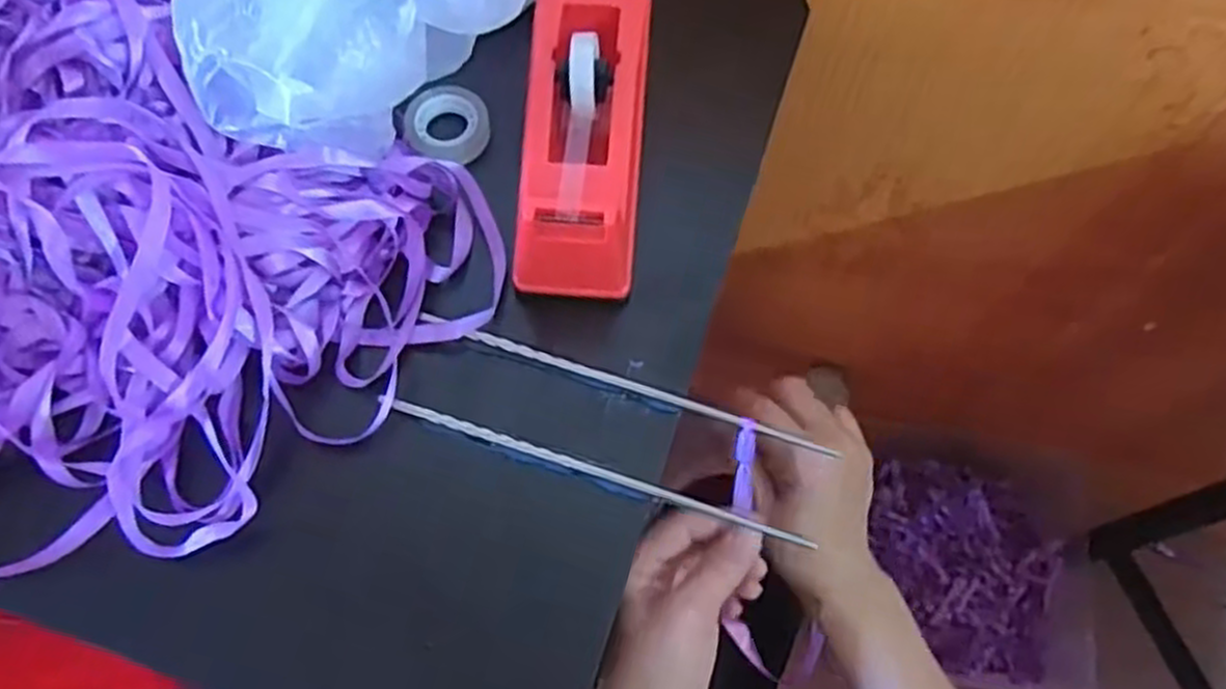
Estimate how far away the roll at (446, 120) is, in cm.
47.3
